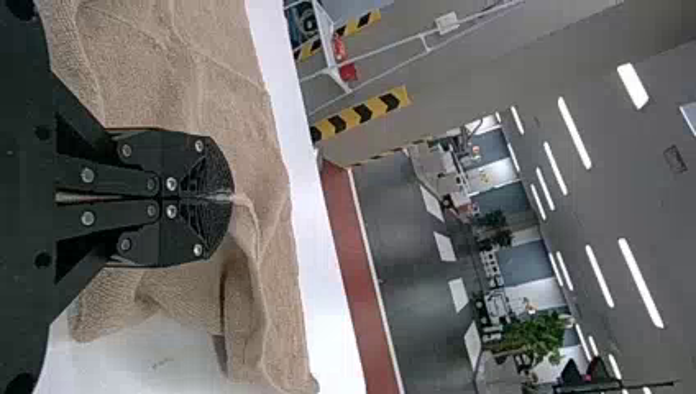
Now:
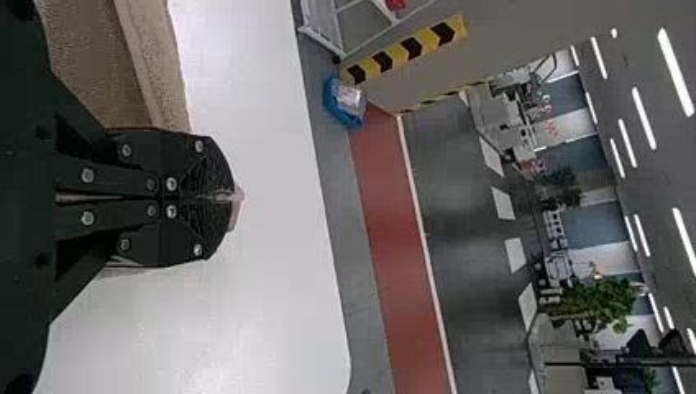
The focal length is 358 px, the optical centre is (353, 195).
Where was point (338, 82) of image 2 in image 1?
hidden
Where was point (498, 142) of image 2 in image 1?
[437, 189]
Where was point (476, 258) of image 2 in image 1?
[424, 300]
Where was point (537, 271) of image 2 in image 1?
[479, 309]
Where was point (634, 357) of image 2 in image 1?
[568, 386]
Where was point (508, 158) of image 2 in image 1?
[446, 204]
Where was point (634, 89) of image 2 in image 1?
[545, 143]
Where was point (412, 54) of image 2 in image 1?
[363, 118]
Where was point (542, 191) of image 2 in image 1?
[478, 232]
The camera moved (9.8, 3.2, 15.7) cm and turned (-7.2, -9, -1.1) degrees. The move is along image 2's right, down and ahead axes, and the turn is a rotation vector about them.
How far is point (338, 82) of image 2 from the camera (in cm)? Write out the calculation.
In image 1: hidden, so can't triangulate
Depth: about 208.0 cm
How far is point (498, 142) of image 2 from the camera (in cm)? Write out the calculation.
In image 1: (437, 189)
Lens distortion: small
With the camera's turn undone = (437, 189) rotated by (7.2, 9, 1.1) degrees = (501, 144)
Parallax in x = 501 - 498 = 3 px, too small to triangulate
Depth: about 780.3 cm
